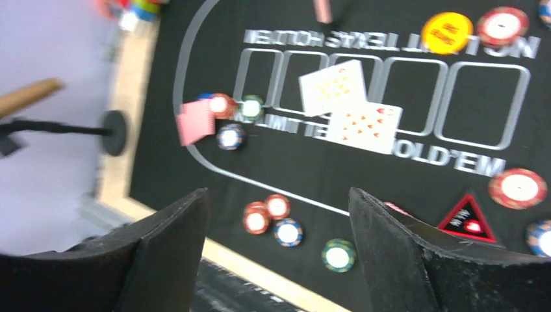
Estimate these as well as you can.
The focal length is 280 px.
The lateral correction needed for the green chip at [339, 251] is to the right.
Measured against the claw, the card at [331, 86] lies right.
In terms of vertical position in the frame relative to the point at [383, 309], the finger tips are further up.
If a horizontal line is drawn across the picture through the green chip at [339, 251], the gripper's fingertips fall above it.
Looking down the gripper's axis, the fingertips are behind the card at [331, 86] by 27.5 centimeters.
